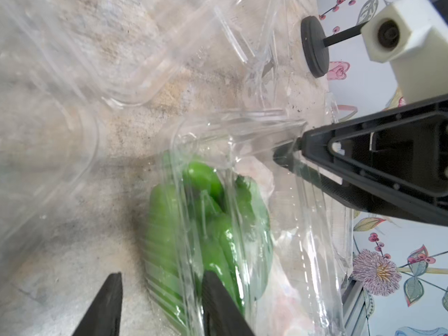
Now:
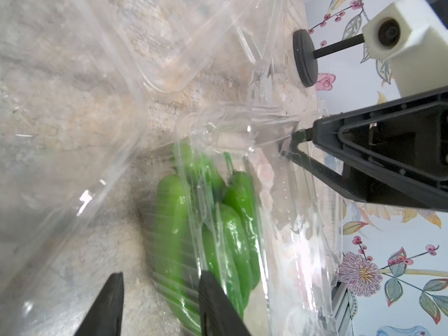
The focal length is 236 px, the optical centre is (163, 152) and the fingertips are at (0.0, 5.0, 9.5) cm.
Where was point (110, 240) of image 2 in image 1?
[88, 256]
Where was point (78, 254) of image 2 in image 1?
[52, 273]
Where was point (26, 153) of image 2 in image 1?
out of view
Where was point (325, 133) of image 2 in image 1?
[314, 146]
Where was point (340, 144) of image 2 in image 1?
[330, 156]
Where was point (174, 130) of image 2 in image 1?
[161, 136]
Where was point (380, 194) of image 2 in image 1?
[381, 205]
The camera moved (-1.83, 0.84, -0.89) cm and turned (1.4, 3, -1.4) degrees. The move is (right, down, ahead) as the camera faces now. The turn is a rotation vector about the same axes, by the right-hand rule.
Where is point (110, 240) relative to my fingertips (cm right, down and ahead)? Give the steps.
Match in image 1: (88, 256)
Lens distortion: small
Without the rotation = (88, 256) rotated by (-1.4, -3, 1.4) degrees = (71, 263)
Parallax in x = 71 − 110 = -39 px
Pixels from centre = 71 − 163 = -92 px
Depth = (focal length × move right − pixels from centre × move ahead) / parallax = (236 × (-1.83) − (-92) × (-0.89)) / (-39) = (-431.88 − 81.88) / (-39) = -513.76 / (-39) = 13.2 cm
Right of the camera ≈ -3.0 cm
Down from the camera ≈ 4.6 cm
Offset = (right, down, depth) − fingertips = (-3.0, 4.6, 13.2) − (0.0, 5.0, 9.5) = (-3.0, -0.4, 3.7) cm
Is that point where the fingertips would close? no
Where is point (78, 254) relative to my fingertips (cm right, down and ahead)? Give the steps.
Match in image 1: (52, 273)
Lens distortion: small
Without the rotation = (52, 273) rotated by (-1.4, -3, 1.4) degrees = (32, 281)
Parallax in x = 32 − 78 = -46 px
Pixels from centre = 32 − 163 = -131 px
Depth = (focal length × move right − pixels from centre × move ahead) / parallax = (236 × (-1.83) − (-131) × (-0.89)) / (-46) = (-431.88 − 116.59) / (-46) = -548.47 / (-46) = 11.9 cm
Right of the camera ≈ -4.3 cm
Down from the camera ≈ 4.8 cm
Offset = (right, down, depth) − fingertips = (-4.3, 4.8, 11.9) − (0.0, 5.0, 9.5) = (-4.3, -0.2, 2.4) cm
Is that point where the fingertips would close? no
